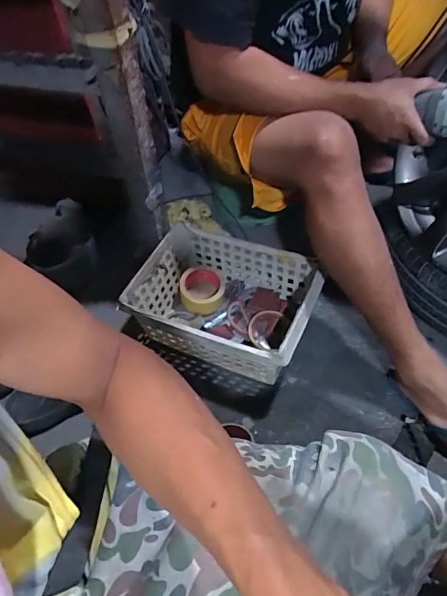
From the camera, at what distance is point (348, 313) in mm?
921

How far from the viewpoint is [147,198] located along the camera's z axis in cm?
78.8

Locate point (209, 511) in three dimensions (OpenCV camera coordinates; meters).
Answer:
(-0.008, 0.122, 0.240)

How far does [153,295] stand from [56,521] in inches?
23.28

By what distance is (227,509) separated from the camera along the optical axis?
9.48 inches

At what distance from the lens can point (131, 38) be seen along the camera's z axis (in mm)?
617

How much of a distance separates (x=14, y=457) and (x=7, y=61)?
0.724 metres

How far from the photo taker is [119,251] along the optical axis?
124.5 cm

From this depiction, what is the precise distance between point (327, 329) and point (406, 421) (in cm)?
24.3

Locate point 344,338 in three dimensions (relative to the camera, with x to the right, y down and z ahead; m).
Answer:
(0.258, 0.086, 0.900)

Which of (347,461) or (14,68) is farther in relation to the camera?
(14,68)

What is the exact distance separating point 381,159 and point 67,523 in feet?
3.748

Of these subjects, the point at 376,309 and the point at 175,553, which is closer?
the point at 175,553

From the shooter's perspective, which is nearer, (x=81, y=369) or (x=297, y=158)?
(x=81, y=369)

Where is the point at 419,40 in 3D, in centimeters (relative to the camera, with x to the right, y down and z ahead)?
(44.6, -58.6, 96.2)

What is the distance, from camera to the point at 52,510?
1.035 ft

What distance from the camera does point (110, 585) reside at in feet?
1.086

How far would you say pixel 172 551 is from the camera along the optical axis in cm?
34.8

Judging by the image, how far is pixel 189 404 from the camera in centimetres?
29.6

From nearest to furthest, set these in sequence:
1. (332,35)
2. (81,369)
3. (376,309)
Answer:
1. (81,369)
2. (376,309)
3. (332,35)

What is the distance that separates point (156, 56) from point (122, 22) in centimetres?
48.9

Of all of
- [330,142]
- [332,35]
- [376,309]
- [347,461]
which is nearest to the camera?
[347,461]

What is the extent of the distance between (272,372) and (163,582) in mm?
501
